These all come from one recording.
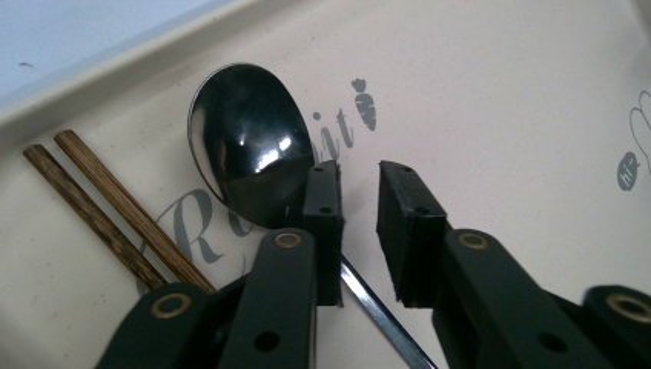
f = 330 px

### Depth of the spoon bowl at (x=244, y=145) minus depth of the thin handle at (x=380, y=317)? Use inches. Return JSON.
{"estimate_in": -1.1}

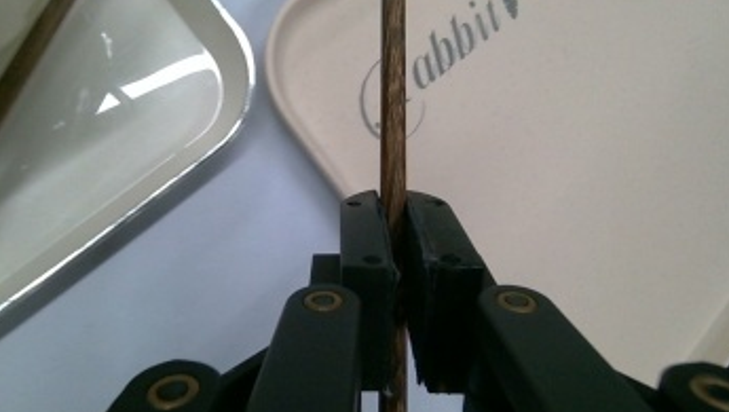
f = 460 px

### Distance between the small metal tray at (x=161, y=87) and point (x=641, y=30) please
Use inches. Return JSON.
{"estimate_in": 9.5}

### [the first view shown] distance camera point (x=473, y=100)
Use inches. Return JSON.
{"estimate_in": 6.1}

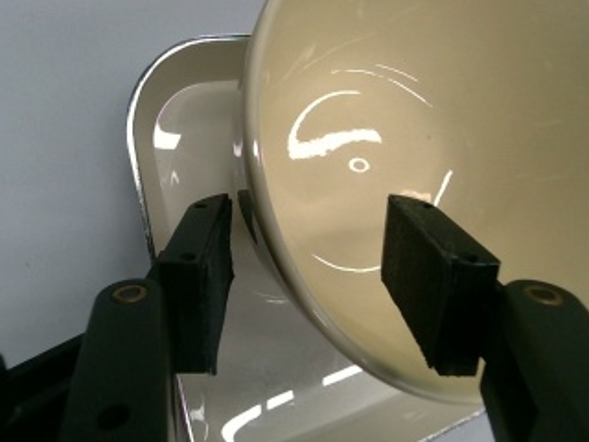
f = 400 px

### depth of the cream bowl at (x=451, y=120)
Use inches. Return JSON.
{"estimate_in": 6.0}

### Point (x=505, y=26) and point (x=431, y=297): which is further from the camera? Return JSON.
{"estimate": "point (x=505, y=26)"}

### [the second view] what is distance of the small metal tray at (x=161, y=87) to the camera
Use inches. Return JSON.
{"estimate_in": 6.2}

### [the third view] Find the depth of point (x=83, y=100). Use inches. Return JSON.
{"estimate_in": 4.9}

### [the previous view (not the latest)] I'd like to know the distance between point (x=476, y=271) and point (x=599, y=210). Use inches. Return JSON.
{"estimate_in": 7.1}

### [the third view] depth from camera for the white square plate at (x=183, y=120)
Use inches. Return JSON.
{"estimate_in": 5.3}

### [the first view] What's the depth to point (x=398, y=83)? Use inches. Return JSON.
{"estimate_in": 5.3}

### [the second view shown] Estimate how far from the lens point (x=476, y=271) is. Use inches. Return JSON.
{"estimate_in": 3.1}

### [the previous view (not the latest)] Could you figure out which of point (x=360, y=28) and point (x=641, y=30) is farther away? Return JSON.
{"estimate": "point (x=641, y=30)"}

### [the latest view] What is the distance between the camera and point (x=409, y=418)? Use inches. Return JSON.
{"estimate_in": 6.4}

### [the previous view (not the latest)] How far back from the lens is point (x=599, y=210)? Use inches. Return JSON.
{"estimate_in": 9.1}

